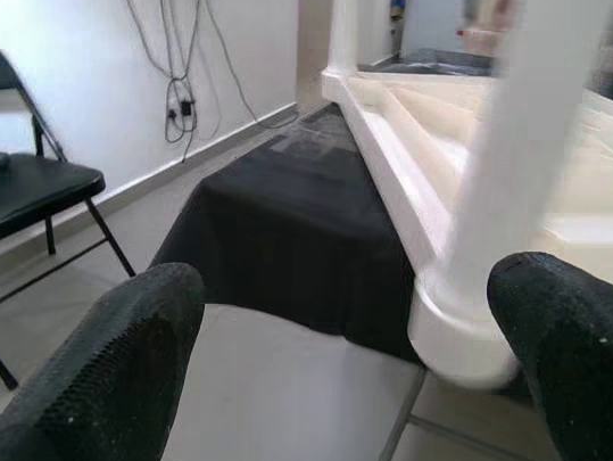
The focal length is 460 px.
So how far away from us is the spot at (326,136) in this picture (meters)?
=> 0.550 meters
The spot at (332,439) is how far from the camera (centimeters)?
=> 94.2 centimeters
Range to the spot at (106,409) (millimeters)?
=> 63 millimeters
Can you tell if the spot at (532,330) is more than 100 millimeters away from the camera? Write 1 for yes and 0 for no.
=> 0
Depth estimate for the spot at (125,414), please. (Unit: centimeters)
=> 6.6 centimeters
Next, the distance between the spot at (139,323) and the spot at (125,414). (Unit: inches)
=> 0.5 inches
